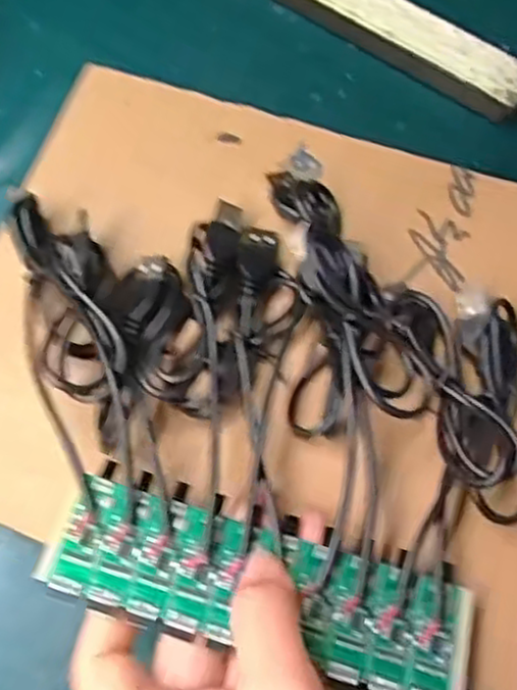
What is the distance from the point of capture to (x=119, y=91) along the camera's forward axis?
348 millimetres

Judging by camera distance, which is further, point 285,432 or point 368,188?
point 368,188

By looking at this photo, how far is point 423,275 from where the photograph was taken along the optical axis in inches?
12.61

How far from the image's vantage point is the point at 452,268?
0.321 m

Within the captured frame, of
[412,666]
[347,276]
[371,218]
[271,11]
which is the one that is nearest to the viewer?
[412,666]

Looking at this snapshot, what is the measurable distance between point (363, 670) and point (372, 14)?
1.016ft

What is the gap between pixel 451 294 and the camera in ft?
1.030

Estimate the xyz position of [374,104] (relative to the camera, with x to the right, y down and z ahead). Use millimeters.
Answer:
(62, -129, 397)

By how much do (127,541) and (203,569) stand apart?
0.027 metres

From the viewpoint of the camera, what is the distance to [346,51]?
399 mm

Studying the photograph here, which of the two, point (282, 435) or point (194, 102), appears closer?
point (282, 435)

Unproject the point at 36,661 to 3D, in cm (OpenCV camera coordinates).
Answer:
(-8.7, 12.3, 30.1)

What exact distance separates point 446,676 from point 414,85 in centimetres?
28.4

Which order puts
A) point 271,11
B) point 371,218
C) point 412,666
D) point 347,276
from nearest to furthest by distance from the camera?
1. point 412,666
2. point 347,276
3. point 371,218
4. point 271,11

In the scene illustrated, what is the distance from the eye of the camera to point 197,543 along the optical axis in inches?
10.34

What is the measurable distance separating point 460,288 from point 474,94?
0.127m

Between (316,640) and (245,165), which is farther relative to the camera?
(245,165)

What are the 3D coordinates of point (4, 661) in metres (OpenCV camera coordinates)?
(-0.099, 0.122, 0.299)

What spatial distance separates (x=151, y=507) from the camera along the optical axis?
26.6 centimetres

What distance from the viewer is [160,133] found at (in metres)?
0.345

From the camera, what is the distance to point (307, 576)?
0.262 meters

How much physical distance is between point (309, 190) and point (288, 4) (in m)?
0.149

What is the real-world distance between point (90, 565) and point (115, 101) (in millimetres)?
210
